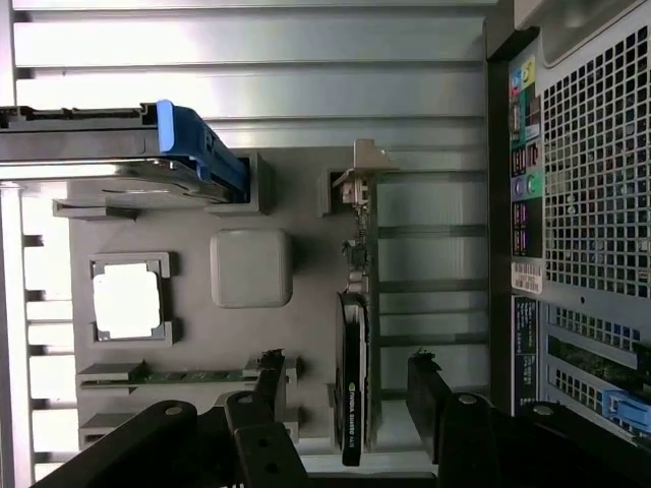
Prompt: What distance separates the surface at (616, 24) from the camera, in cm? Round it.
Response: 17cm or so.

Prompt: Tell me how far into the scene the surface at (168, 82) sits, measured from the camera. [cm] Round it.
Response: 29cm.

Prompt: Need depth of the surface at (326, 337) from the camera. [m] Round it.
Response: Approximately 0.29m.

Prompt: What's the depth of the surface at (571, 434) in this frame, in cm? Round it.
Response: I'd estimate 9cm.

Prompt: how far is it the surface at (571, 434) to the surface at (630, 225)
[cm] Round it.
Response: Around 12cm, point to point.

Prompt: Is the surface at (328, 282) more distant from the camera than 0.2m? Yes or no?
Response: Yes.

